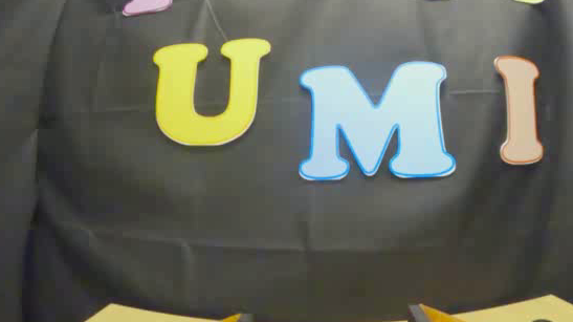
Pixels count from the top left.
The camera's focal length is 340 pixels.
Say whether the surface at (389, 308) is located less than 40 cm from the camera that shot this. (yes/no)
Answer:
no
